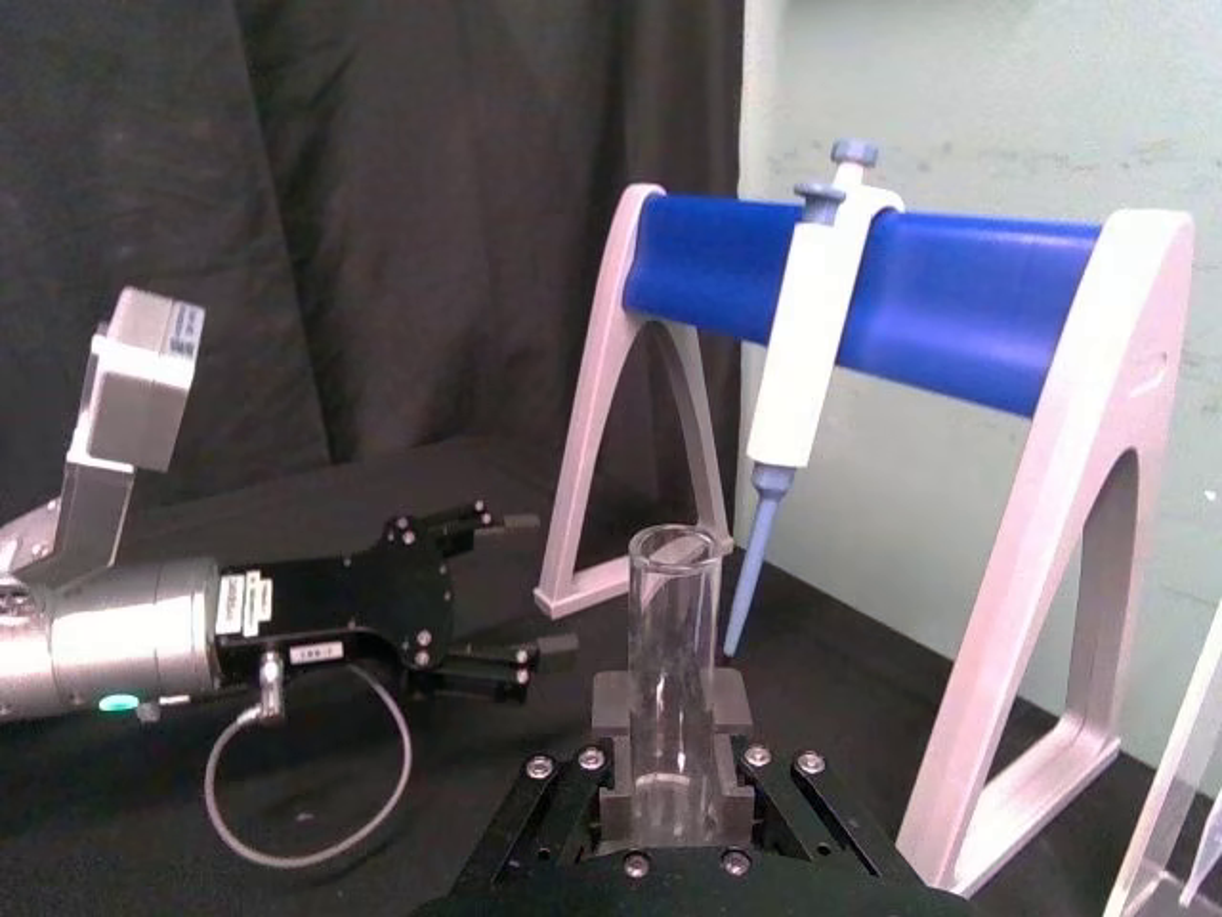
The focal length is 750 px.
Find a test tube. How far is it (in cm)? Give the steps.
Position in the image: (669, 730)
Edge pixels: (632, 685), (711, 685)
Size in the image = 711 - 632 = 79 px
Actual size: about 1.5 cm
Depth = focal length * actual size / size in the image = 750 * 1.5 / 79 = 14.2 cm
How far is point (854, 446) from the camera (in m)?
0.855
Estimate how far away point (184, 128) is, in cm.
58.3
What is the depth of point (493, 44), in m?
0.702
